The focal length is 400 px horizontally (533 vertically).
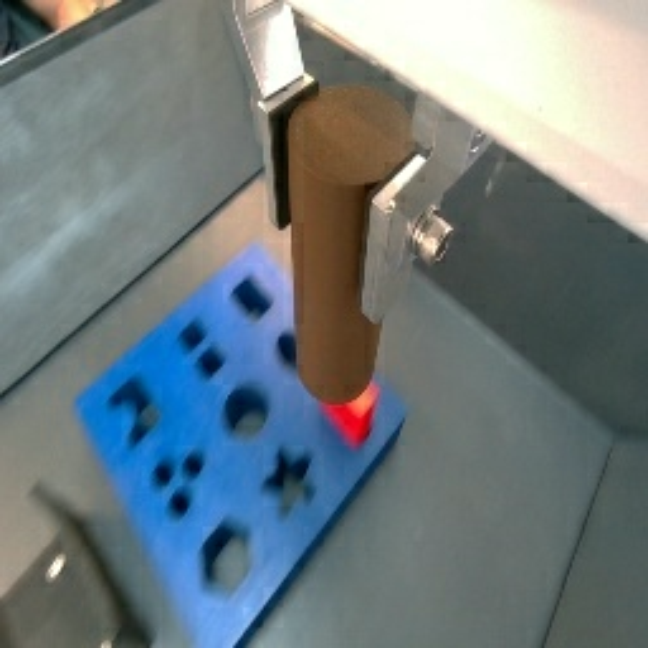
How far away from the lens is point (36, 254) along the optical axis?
44.5 centimetres

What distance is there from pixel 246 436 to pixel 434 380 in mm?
210

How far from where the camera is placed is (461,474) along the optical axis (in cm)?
39.8

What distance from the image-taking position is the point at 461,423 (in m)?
0.421

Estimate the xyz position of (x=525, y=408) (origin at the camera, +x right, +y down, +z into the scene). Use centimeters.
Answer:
(22.8, 7.0, 42.9)

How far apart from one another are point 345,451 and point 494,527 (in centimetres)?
15.9

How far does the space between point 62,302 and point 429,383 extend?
0.429 meters

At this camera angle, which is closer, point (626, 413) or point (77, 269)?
point (626, 413)

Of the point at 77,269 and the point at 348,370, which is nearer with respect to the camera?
the point at 348,370

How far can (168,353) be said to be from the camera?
0.399 m

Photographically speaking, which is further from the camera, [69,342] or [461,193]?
[69,342]

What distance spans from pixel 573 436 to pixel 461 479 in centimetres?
13.0

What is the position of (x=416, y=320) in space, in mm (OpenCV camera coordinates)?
(120, -3, 478)

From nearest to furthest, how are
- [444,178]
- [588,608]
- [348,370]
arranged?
[444,178] → [348,370] → [588,608]

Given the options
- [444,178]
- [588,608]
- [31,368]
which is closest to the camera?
[444,178]

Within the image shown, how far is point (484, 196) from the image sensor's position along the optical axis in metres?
0.411

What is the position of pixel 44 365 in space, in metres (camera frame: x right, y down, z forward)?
(-0.313, 0.036, 0.449)

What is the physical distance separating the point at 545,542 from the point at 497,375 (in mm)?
135

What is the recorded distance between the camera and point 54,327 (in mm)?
453

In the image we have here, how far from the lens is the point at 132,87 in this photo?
1.625ft

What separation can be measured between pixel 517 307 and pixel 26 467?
0.533 meters

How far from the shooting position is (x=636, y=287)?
0.345 metres

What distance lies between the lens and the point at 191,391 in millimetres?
381
